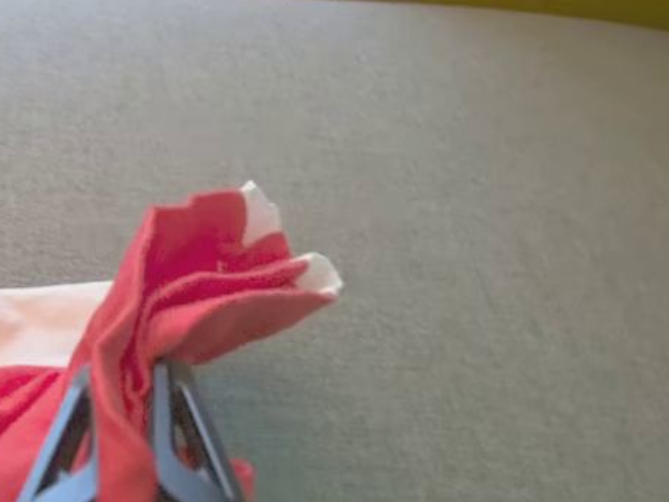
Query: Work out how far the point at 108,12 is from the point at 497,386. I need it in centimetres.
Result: The Euclidean distance from the point at 108,12 to the point at 497,386 measures 23 cm.
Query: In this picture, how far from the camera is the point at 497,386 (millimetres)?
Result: From the lens, the point at 497,386 is about 242 mm away.
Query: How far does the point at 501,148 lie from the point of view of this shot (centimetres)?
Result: The range from the camera to the point at 501,148 is 31 cm.
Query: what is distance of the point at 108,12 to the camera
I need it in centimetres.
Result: The point at 108,12 is at a depth of 33 cm.
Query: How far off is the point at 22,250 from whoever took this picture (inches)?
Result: The depth of the point at 22,250 is 9 in.
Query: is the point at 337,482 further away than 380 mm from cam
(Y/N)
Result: N
